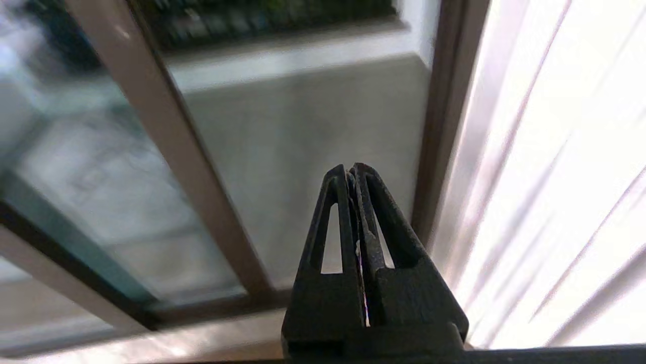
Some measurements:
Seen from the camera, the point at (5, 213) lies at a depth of 26.1 in.
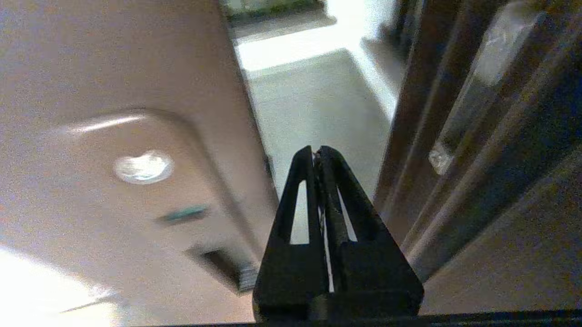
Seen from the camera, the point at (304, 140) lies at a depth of 52.5 in.
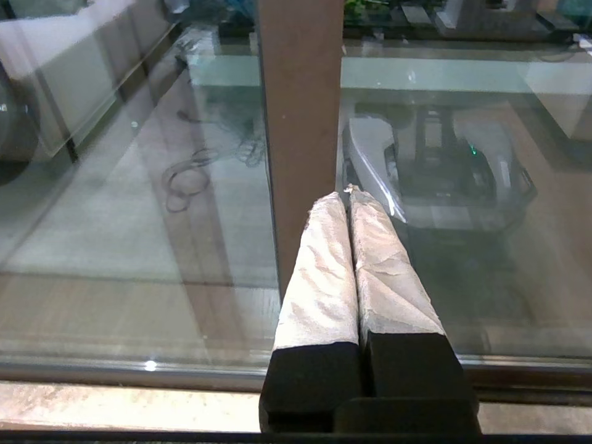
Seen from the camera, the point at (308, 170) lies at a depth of 17.8 in.
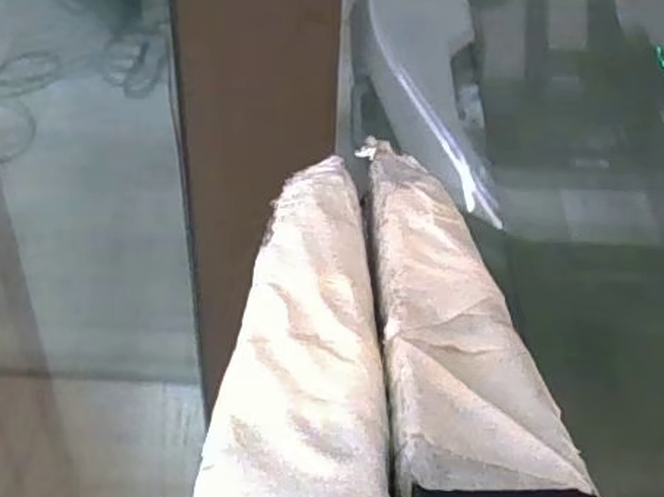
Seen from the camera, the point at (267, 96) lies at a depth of 17.6 in.
